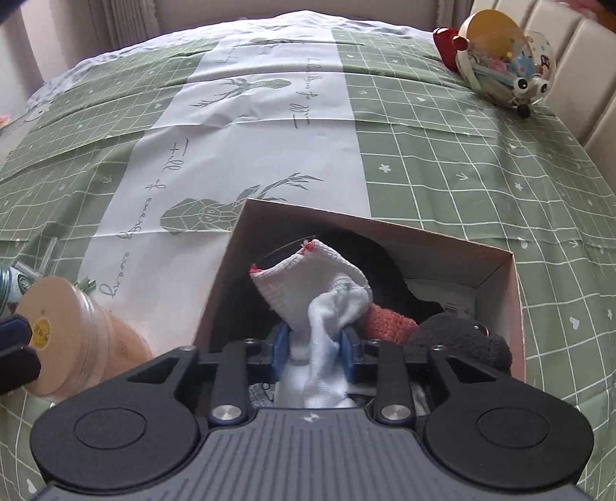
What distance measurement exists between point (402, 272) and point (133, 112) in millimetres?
508

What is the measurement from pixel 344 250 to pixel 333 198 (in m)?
0.103

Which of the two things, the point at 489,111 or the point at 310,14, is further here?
the point at 310,14

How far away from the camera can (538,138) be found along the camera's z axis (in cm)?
37.8

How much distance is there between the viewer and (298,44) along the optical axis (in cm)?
52.9

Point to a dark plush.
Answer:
(458, 343)

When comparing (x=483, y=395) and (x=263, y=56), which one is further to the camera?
(x=263, y=56)

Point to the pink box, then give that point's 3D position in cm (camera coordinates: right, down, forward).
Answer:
(516, 308), at (13.6, 3.2, 15.5)

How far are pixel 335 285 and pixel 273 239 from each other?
3.05 inches

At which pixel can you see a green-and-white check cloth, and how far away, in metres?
[443,162], 0.315 metres

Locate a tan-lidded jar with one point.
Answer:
[58,332]

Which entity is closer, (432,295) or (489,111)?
(432,295)

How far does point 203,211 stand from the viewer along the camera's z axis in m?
0.265

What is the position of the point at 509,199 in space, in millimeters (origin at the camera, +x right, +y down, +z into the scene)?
(241, -74, 286)

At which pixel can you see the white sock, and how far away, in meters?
(327, 305), 0.127 meters

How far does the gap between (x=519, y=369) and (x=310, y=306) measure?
0.448 ft

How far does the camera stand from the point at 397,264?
201 mm

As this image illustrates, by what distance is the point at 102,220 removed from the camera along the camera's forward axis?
0.264 meters

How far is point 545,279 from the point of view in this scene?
0.229m

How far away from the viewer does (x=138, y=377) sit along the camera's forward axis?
0.066 meters

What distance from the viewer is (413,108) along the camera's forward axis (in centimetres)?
38.3

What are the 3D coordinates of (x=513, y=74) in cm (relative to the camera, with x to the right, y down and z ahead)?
(39.6, -36.7, 37.1)
